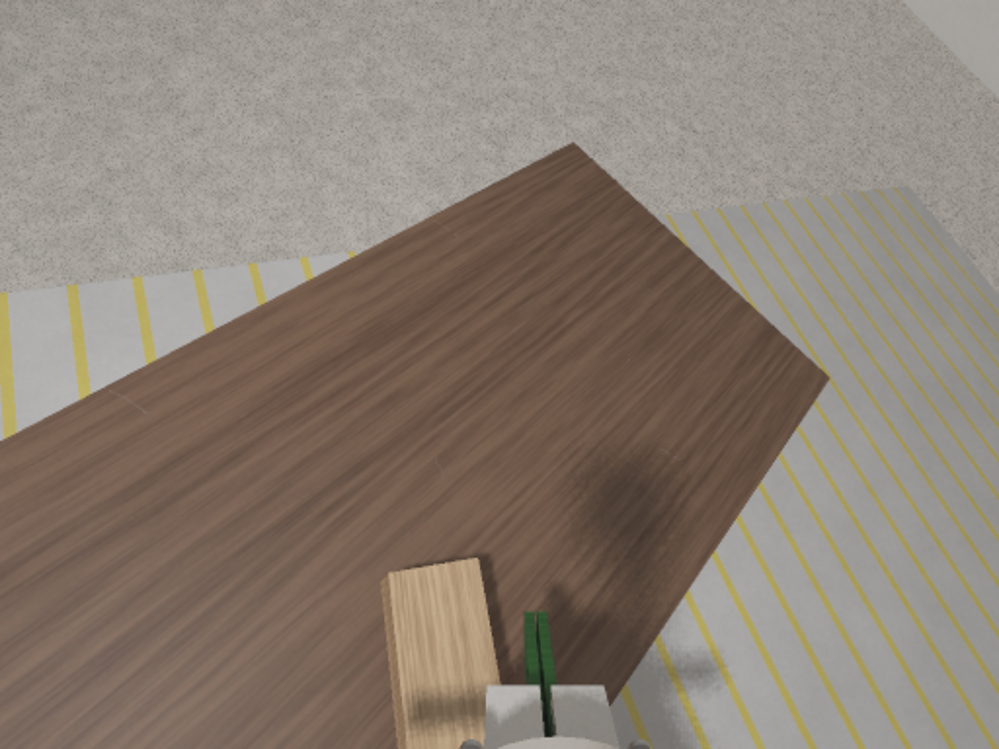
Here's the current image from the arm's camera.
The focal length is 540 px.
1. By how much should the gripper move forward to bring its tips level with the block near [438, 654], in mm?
Around 26 mm.
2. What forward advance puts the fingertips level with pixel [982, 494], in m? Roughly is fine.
Around 0.20 m.
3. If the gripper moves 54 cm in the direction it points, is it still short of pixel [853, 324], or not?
Nope.
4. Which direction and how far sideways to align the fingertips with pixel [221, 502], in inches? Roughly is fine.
5 in left.
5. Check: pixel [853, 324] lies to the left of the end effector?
Nope.
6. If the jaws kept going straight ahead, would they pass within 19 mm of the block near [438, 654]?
Nope.
